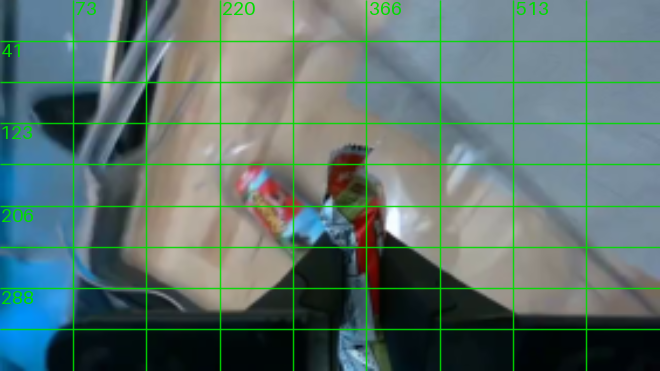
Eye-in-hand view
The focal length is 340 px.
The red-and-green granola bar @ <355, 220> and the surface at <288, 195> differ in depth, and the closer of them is the red-and-green granola bar @ <355, 220>.
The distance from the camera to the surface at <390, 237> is 9.8 centimeters.
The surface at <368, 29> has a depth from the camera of 19.7 centimeters.
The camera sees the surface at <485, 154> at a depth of 20.1 centimeters.
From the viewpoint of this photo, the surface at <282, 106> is 22.5 centimeters away.
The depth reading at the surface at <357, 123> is 21.5 centimeters.
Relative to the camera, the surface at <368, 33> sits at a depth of 19.7 centimeters.
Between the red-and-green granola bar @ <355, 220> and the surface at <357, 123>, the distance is 14.2 centimeters.
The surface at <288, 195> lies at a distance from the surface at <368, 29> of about 11.5 centimeters.
